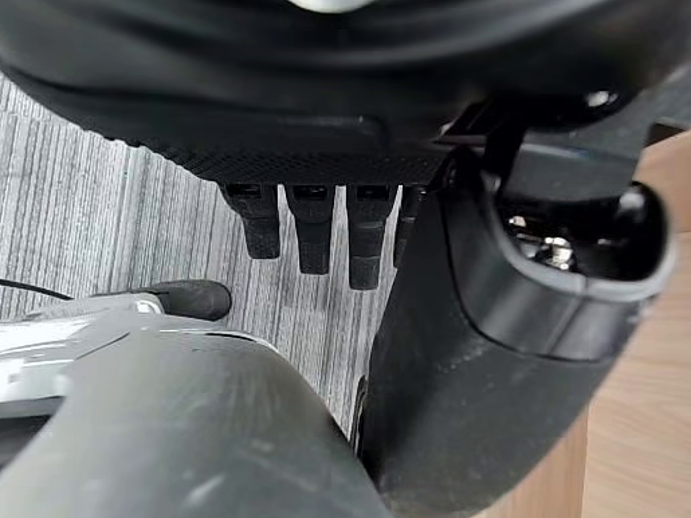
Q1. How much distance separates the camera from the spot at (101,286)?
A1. 0.559 m

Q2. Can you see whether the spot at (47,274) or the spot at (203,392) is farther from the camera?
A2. the spot at (47,274)

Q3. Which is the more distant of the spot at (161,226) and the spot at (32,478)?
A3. the spot at (161,226)

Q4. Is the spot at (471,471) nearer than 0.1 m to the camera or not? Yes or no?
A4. yes

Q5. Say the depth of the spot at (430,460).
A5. 0.068 m

